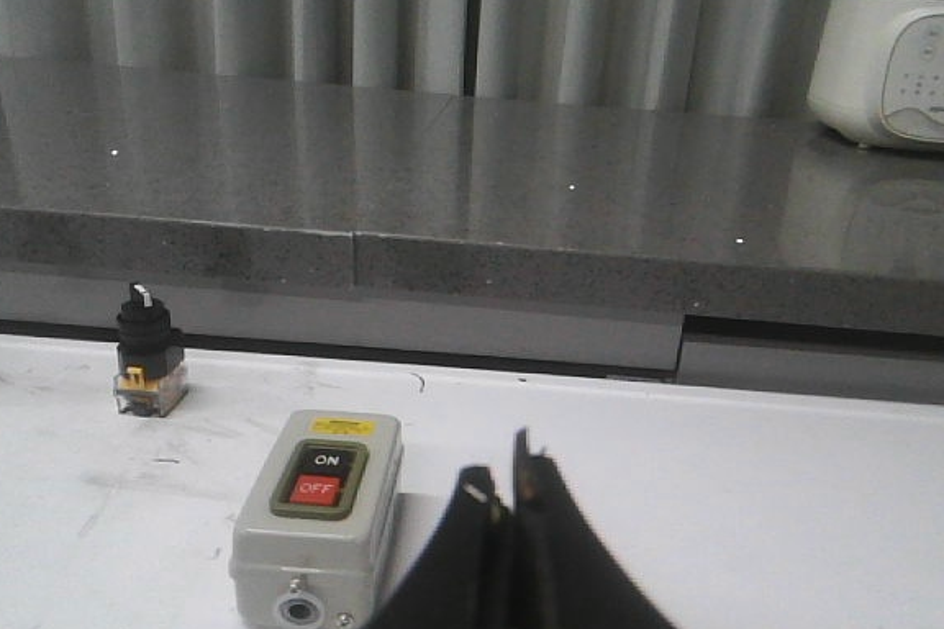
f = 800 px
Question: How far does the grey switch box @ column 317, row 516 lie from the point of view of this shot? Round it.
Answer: Maybe 0.32 meters.

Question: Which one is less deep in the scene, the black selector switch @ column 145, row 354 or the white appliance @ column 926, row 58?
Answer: The black selector switch is in front.

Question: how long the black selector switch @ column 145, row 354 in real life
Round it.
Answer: It's about 0.07 meters long.

